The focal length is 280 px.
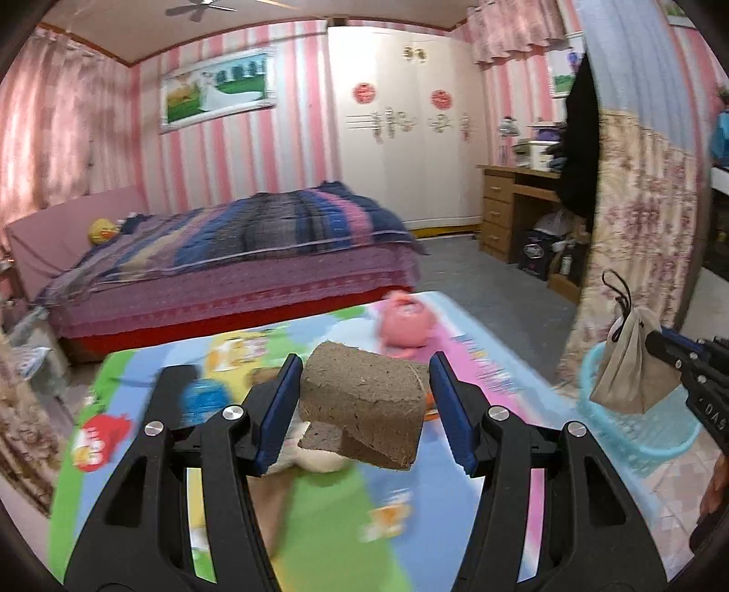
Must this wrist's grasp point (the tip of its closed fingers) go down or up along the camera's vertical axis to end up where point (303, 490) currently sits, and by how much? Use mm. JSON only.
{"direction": "down", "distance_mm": 160}

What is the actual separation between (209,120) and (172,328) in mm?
2418

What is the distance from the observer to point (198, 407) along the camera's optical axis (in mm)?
260

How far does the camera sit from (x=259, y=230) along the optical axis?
3.562 feet

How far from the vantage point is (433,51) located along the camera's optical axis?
6.413ft

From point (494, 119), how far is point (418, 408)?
3.14m

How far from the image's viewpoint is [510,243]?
191.0 cm

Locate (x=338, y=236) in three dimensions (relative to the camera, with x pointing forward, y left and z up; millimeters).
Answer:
(1091, 102, 209)

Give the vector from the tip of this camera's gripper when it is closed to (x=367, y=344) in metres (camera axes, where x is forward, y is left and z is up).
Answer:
(0.298, -0.004, -0.049)

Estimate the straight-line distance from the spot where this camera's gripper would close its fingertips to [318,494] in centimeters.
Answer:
18.8

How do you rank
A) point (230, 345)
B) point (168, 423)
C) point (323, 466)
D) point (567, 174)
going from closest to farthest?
point (323, 466), point (168, 423), point (230, 345), point (567, 174)

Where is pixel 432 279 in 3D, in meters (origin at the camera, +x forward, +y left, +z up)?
(1.815, -0.445, 0.065)

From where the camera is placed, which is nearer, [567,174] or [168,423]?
[168,423]

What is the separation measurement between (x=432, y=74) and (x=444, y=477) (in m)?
2.96

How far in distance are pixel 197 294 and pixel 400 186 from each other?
201.9cm

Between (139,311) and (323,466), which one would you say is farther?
(139,311)

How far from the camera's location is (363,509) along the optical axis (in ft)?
0.65

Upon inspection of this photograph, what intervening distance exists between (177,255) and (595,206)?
76.13 inches

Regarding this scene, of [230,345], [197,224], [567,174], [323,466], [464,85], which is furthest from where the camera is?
[464,85]

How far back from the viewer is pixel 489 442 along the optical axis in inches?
2.54

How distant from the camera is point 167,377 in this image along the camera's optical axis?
33.8 cm

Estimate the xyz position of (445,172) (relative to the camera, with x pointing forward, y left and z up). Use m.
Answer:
(2.501, -0.784, 1.139)

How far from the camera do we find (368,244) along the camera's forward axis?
1115 millimetres

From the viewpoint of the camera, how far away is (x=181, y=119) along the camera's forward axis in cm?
212.2

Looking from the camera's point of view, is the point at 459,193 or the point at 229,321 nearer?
the point at 229,321

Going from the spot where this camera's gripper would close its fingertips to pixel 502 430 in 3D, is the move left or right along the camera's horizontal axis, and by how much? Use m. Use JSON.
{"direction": "right", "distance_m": 0.038}

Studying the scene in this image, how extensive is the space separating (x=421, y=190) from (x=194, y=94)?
266.0 cm
